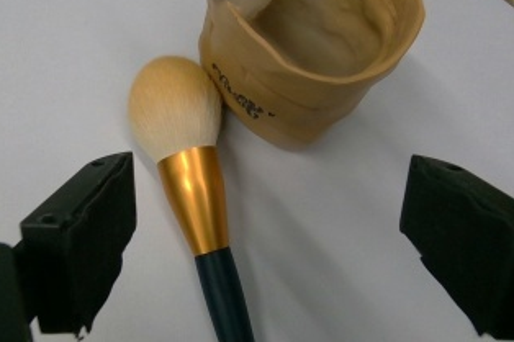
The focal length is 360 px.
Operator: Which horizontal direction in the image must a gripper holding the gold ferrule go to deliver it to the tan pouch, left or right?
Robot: right
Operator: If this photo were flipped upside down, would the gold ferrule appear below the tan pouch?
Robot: no
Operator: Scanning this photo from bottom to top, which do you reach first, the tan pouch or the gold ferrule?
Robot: the gold ferrule
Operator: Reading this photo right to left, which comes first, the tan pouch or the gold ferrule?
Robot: the tan pouch
